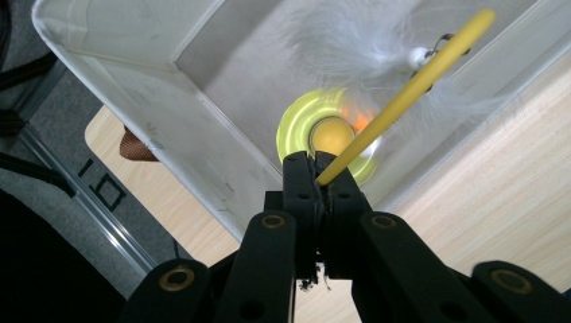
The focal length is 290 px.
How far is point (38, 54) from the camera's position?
1.165 m

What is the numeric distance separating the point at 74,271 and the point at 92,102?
0.643 meters

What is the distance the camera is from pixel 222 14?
377 mm

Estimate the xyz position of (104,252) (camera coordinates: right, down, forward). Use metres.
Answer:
(-0.774, 0.387, 1.239)

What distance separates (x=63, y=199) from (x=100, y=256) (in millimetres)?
286

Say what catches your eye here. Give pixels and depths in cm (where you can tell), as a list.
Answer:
- box [202,162]: 25.3 cm
- orange ball [331,135]
- thin yellow rod [411,84]
- white feather [357,41]

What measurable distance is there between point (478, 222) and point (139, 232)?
1206 millimetres

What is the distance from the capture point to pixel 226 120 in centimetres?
39.7

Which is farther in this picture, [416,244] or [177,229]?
[177,229]

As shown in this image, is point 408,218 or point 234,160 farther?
point 408,218

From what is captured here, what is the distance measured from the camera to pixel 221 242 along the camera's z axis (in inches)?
17.03

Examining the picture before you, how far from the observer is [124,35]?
0.288 metres

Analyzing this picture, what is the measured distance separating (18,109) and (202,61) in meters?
1.281

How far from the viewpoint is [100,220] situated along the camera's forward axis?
1221 mm

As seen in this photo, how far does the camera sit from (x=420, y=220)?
1.243 ft

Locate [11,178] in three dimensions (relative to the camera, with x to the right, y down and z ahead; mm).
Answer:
(-1189, 72, 1259)

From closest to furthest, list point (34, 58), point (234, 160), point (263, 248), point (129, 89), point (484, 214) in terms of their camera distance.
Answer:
point (263, 248) < point (129, 89) < point (234, 160) < point (484, 214) < point (34, 58)

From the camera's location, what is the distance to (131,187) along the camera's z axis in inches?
17.53
